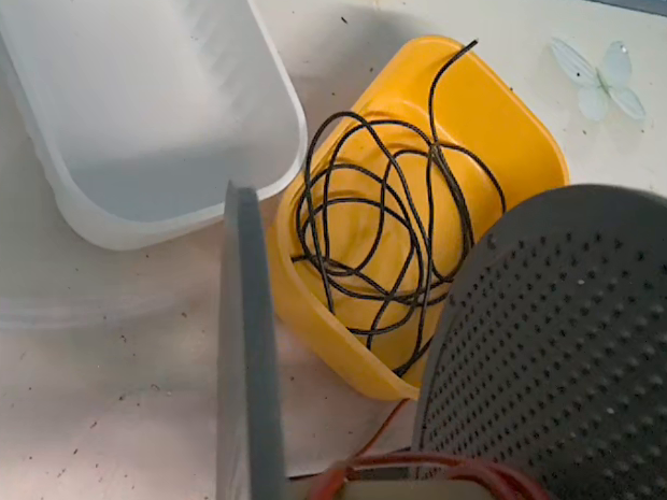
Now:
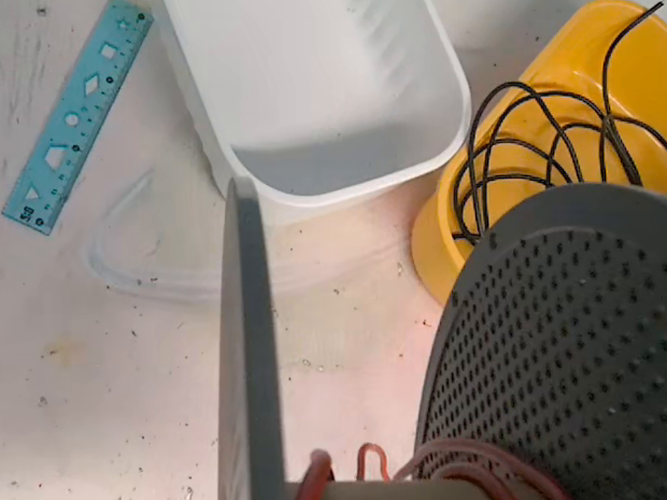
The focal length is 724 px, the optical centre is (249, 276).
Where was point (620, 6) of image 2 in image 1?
[441, 43]
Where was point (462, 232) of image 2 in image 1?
[304, 255]
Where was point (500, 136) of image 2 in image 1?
[338, 161]
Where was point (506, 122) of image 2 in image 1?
[343, 148]
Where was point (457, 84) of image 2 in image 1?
[294, 112]
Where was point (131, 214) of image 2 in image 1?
out of view
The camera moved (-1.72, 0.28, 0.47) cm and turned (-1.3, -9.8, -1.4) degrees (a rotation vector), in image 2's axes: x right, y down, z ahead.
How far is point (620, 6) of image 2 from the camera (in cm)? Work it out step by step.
Match in image 1: (441, 43)
Lens distortion: small, but non-square pixels can throw off triangulation
Estimated depth ≈ 48.5 cm
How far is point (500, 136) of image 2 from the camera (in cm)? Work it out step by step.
Match in image 1: (338, 161)
Lens distortion: small, but non-square pixels can throw off triangulation
Estimated depth ≈ 50.1 cm
